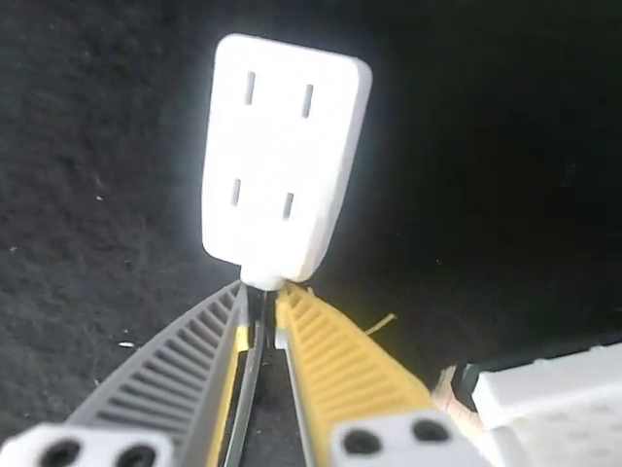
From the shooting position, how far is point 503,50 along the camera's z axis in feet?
0.335

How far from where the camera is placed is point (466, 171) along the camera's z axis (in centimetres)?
11.2

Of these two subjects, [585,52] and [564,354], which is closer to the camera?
[585,52]

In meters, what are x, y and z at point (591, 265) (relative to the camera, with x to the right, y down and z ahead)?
(0.076, 0.010, 0.116)

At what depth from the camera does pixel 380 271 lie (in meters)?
0.124

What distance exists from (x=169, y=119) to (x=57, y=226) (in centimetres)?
4.9

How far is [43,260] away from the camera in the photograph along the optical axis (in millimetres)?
137

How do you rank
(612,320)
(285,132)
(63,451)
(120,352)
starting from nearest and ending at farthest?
(63,451), (285,132), (612,320), (120,352)

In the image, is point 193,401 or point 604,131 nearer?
point 193,401

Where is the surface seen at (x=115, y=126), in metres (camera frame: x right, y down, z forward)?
(-0.050, -0.027, 0.120)

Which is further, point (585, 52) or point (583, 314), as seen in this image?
point (583, 314)

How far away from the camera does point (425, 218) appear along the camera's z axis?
117 millimetres

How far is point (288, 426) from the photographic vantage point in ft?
0.477

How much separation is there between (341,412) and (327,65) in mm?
66

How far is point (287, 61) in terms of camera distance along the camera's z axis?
90mm

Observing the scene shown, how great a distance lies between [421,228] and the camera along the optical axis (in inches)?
4.67

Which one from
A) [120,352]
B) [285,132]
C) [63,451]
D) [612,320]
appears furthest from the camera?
[120,352]

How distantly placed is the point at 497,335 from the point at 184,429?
0.091 meters

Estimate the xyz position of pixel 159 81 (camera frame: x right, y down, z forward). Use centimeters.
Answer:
(-3.6, -3.8, 11.4)

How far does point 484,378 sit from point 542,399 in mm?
17

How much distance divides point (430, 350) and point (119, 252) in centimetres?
9.7

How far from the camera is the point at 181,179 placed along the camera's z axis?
12.2cm

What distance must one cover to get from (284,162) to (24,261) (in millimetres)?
95
